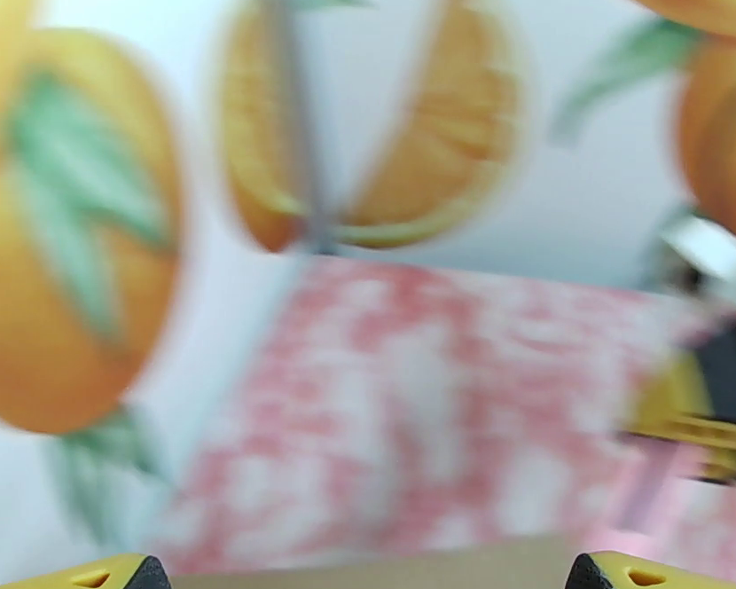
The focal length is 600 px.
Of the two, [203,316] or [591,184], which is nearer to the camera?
[203,316]

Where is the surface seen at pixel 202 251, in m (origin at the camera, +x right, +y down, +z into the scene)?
(-0.143, -0.037, 0.508)

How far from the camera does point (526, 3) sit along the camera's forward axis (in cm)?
48.1

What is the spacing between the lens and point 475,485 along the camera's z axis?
0.433 meters

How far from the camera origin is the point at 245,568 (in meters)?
0.396

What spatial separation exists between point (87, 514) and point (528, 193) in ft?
1.681

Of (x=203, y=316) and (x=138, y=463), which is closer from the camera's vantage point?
(x=138, y=463)

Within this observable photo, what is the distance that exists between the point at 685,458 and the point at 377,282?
1.435 feet

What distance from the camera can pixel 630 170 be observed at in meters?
0.551

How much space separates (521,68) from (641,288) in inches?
11.24

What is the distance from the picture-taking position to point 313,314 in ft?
1.995

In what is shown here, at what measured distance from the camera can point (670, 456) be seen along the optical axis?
9.17 inches

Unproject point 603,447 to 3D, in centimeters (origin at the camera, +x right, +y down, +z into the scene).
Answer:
(18.9, 12.3, 44.4)

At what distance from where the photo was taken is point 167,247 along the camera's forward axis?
0.460m

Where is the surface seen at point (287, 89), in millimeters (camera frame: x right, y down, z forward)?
(-82, -211, 588)

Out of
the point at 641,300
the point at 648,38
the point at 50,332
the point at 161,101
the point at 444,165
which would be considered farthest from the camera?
the point at 444,165

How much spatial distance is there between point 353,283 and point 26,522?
41.2 centimetres

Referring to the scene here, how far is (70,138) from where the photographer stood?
1.119 ft

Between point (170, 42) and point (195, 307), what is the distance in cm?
22.7

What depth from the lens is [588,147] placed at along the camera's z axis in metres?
0.552

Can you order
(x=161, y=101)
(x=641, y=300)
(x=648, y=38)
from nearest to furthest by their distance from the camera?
1. (x=161, y=101)
2. (x=648, y=38)
3. (x=641, y=300)

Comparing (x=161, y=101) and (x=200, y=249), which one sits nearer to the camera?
(x=161, y=101)

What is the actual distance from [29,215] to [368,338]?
13.37 inches
